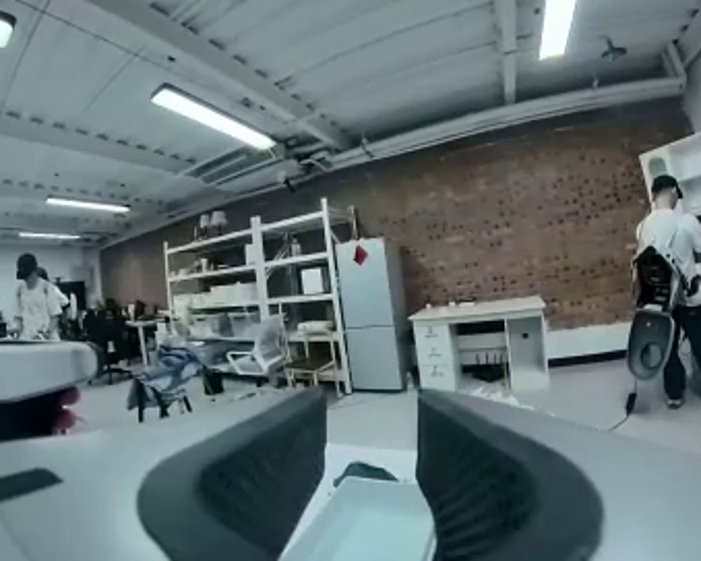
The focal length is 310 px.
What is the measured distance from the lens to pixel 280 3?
1.514 meters

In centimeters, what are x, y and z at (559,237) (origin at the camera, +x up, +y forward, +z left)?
(39.9, 275.1, -210.0)

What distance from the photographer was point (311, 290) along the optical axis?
337.3cm

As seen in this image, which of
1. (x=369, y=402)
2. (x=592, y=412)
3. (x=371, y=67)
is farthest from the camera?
(x=369, y=402)

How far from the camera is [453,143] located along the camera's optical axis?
314.3cm

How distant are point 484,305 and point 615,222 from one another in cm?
158.9

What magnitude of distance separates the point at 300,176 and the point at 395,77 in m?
1.889

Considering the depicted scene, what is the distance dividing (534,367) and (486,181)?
6.506 feet

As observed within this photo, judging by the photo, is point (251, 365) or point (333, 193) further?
point (333, 193)

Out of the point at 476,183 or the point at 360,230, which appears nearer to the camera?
the point at 476,183

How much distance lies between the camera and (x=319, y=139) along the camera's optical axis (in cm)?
344.2

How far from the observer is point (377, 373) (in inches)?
122.49

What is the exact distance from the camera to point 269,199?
4350 mm

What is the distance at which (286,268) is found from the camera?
4.226 metres

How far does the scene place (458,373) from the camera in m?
2.996

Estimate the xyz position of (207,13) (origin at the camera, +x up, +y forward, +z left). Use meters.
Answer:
(1.659, 1.499, 0.951)

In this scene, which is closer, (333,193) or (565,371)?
(565,371)

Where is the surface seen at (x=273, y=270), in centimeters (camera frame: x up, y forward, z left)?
(13.1, 420.6, 103.4)

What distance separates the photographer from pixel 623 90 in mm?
1961

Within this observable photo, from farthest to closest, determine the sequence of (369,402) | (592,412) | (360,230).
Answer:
(360,230) > (369,402) > (592,412)

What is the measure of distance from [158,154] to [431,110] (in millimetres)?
3306

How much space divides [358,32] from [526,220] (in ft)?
7.774

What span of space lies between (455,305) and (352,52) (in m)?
2.581
